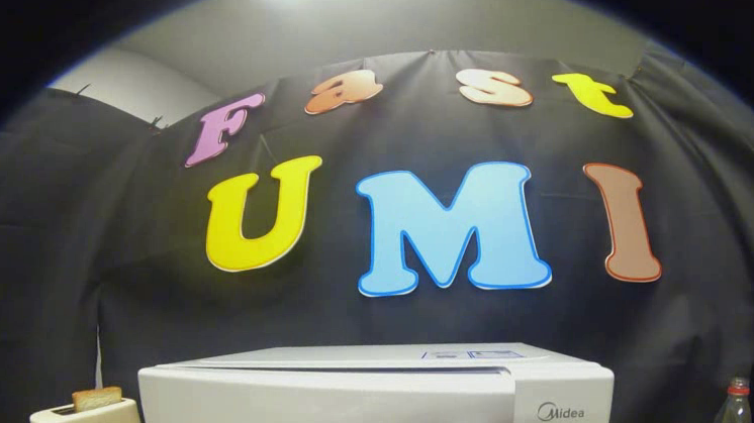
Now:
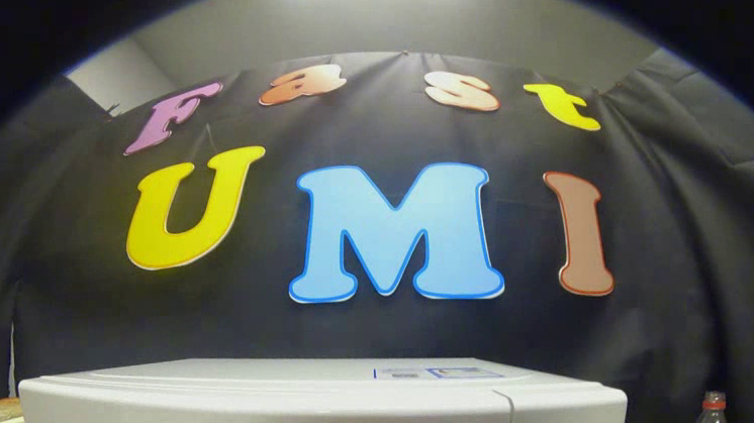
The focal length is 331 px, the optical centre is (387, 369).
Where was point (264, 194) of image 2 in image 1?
[327, 200]
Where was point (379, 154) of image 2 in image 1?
[427, 157]
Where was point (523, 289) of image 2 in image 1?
[572, 278]
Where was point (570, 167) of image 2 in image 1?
[609, 156]
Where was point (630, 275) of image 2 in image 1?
[676, 260]
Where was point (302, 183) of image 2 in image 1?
[361, 188]
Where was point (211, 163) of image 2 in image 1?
[274, 172]
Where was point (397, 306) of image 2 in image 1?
[456, 297]
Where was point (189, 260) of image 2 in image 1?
[267, 263]
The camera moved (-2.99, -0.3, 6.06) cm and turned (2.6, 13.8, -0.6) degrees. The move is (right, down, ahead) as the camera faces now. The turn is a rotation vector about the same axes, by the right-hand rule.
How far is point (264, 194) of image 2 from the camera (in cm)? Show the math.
Same point in image 1: (327, 200)
Lens distortion: too large to triangulate
Estimated depth ≈ 47.0 cm
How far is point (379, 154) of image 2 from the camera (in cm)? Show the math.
Same point in image 1: (427, 157)
Lens distortion: too large to triangulate
Estimated depth ≈ 47.0 cm
